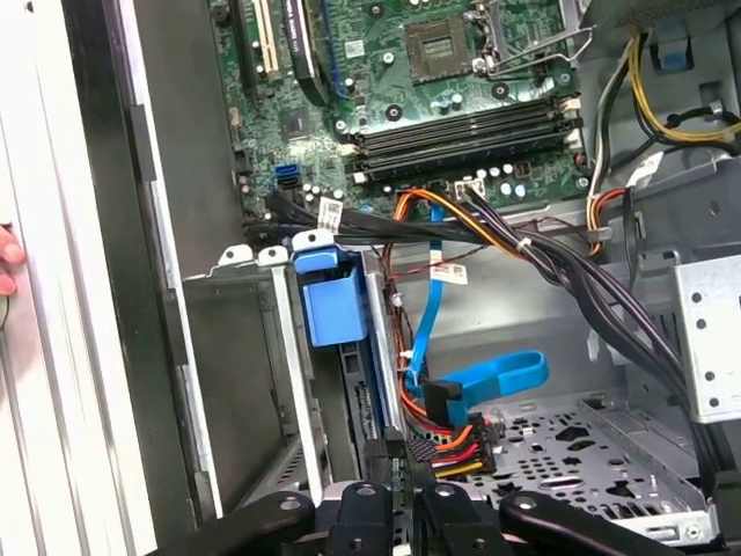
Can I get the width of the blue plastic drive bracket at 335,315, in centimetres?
2.4 cm
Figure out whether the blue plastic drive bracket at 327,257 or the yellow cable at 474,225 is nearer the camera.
the blue plastic drive bracket
